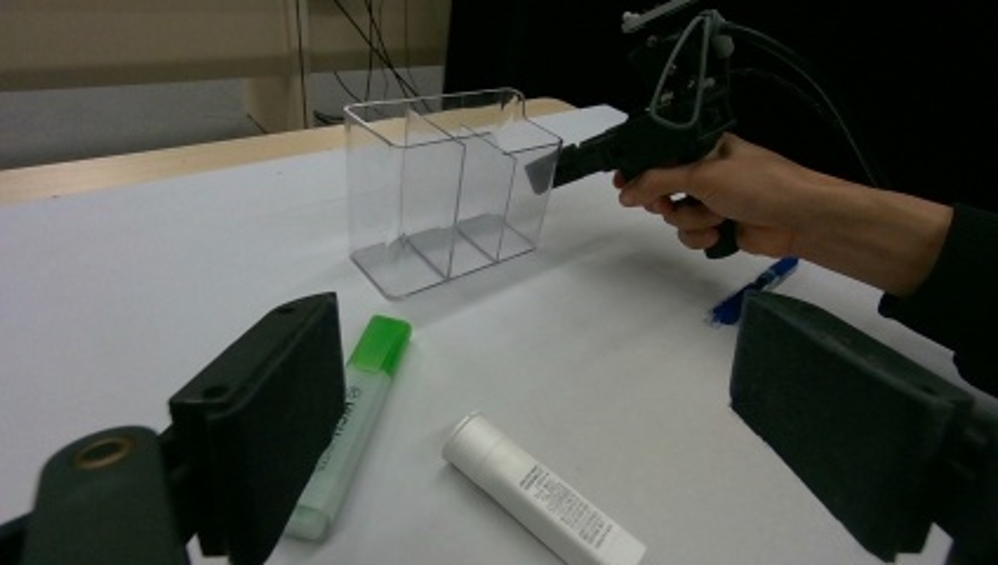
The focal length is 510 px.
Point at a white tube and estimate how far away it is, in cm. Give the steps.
Pixel: (563, 519)
Endpoints: (523, 524), (560, 478)
Apparent size = √((560 − 523)² + (524 − 478)²) = 59 px
True size ≈ 2.3 cm
Depth = focal length × true size / apparent size = 510 × 2.3 / 59 = 19.9 cm
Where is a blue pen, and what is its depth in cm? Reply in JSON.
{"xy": [726, 311], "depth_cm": 34.6}
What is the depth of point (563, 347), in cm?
30.4
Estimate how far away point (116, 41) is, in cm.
132.3
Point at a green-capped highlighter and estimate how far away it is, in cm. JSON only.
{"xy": [380, 349], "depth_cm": 26.2}
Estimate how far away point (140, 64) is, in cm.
137.9
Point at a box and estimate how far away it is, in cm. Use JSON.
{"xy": [453, 158], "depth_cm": 27.6}
